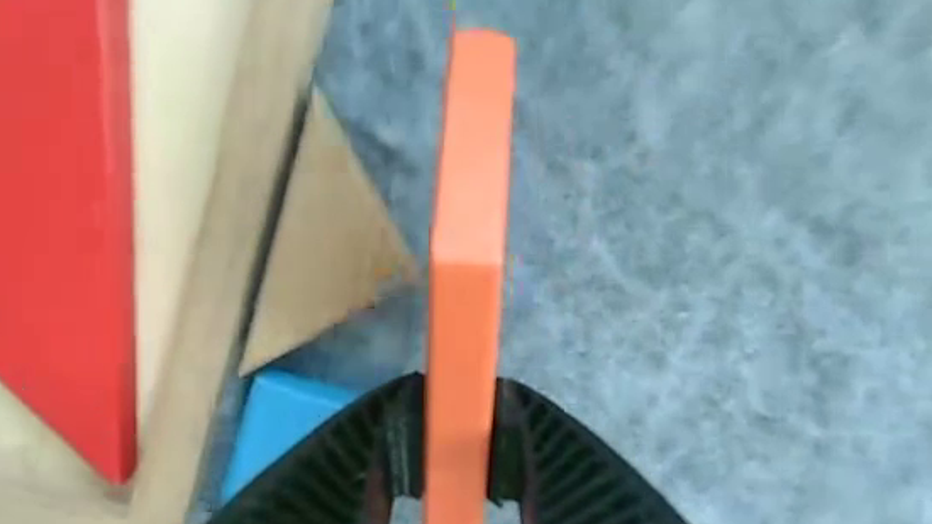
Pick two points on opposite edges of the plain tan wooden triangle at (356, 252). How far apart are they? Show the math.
True size: about 2.3 cm
Edges: (276, 231), (417, 269)
Apparent size = sqrt((417 - 276)^2 + (269 - 231)^2) = 146 px
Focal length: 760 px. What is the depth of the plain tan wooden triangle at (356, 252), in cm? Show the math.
Depth = focal length * true size / apparent size = 760 * 2.3 / 146 = 12.0 cm
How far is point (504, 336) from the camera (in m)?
0.138
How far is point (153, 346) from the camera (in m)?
0.131
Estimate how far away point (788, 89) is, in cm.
13.1
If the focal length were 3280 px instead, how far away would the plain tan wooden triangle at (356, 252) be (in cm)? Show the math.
Depth = focal length * true size / apparent size = 3280 * 2.3 / 146 = 51.7 cm
